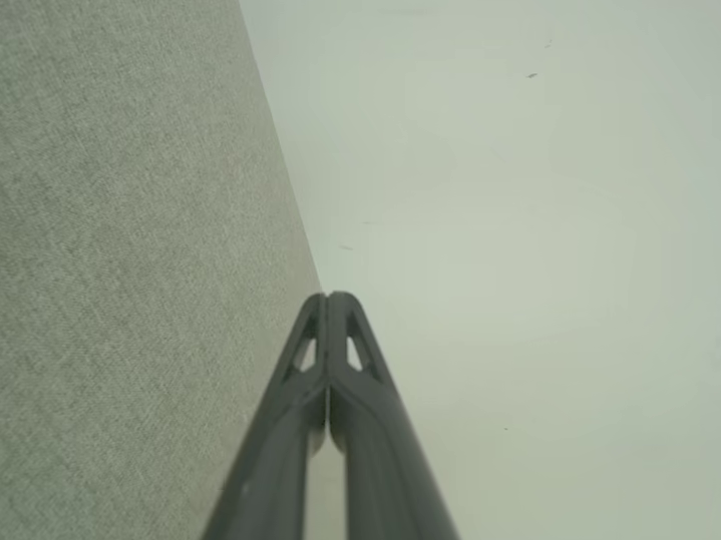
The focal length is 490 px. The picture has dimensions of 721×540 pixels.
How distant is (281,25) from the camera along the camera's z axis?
1.556 ft

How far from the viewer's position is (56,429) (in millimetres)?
162

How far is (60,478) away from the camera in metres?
0.161

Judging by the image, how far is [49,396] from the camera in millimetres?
161

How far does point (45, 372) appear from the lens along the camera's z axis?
0.160m
